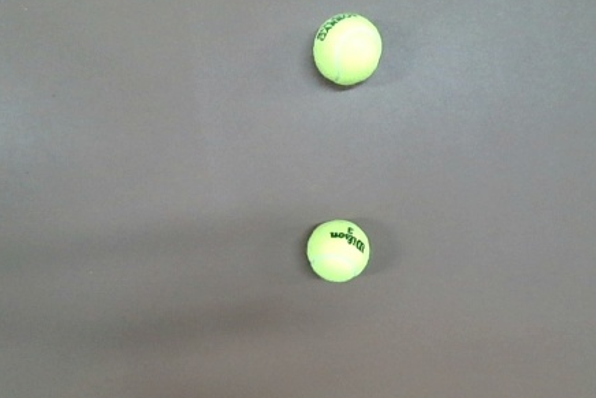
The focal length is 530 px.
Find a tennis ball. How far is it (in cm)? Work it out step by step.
Location: (347, 45)
Endpoints: (347, 14), (347, 85)
Size in the image = 85 - 14 = 71 px
True size ~ 6.5 cm
Distance = focal length * true size / size in the image = 530 * 6.5 / 71 = 48.5 cm
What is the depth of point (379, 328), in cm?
64.1
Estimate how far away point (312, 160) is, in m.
0.594
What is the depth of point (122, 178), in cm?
60.0
